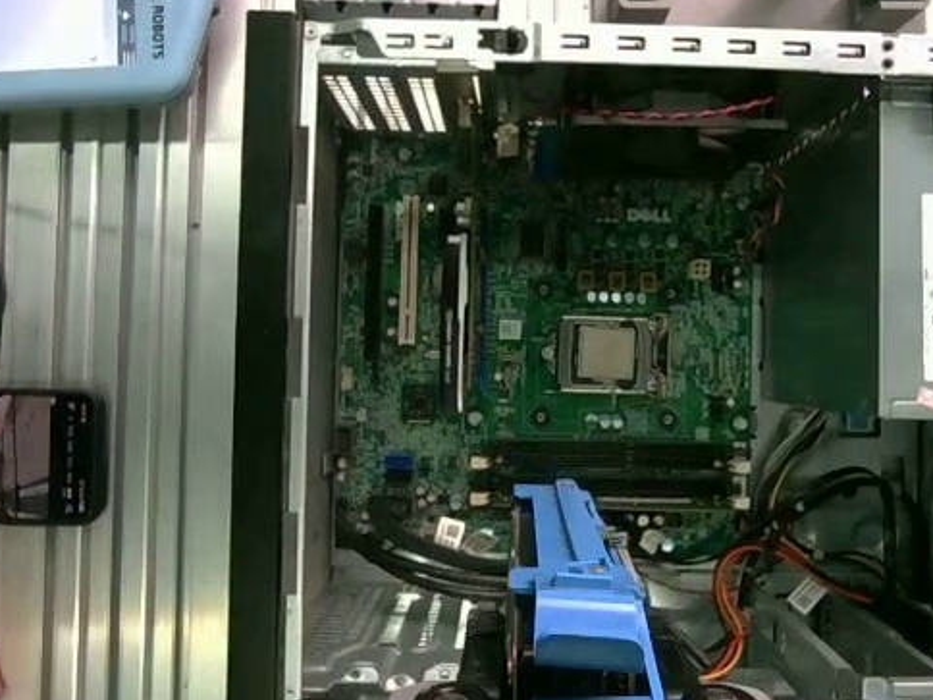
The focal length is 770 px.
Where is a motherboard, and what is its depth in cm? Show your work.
Pixel: (546, 323)
Edges: (340, 343), (752, 343)
Apparent size = 752 - 340 = 412 px
Physical size ≈ 24.2 cm
Depth = focal length · physical size / apparent size = 770 · 24.2 / 412 = 45.2 cm
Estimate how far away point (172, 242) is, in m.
0.463
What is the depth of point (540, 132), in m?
0.421
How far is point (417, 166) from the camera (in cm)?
44.9
